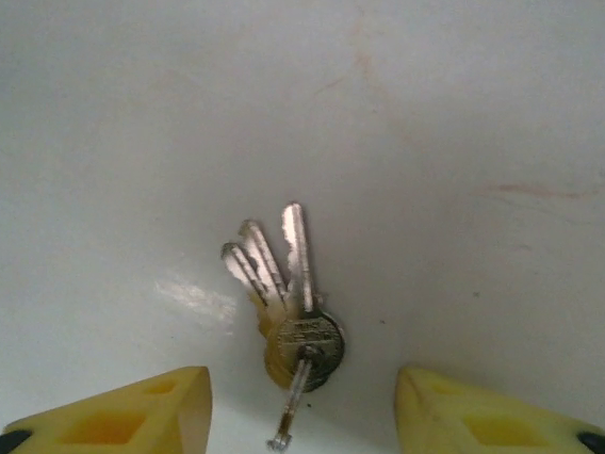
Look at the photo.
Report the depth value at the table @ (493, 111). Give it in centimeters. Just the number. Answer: 8.1
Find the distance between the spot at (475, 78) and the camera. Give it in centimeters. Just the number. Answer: 8.1
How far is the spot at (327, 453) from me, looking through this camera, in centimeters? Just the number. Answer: 10.1
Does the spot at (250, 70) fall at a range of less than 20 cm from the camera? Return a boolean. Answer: True
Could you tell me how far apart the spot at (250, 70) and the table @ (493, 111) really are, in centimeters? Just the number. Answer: 5.1
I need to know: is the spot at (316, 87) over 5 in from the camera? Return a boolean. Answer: False
